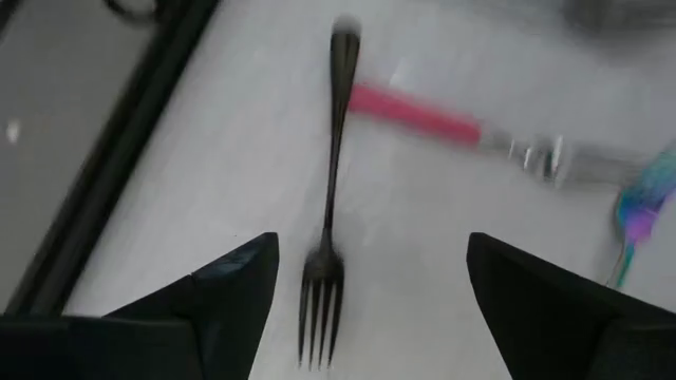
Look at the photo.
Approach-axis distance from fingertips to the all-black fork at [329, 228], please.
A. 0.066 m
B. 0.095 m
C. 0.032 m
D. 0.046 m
B. 0.095 m
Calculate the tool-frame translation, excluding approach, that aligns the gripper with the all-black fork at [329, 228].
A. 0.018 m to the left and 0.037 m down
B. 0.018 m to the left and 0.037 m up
A. 0.018 m to the left and 0.037 m down
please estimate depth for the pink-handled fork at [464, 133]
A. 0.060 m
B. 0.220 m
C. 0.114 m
B. 0.220 m
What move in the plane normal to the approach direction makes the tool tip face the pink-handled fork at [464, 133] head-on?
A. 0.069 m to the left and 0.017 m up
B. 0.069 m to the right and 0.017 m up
B. 0.069 m to the right and 0.017 m up
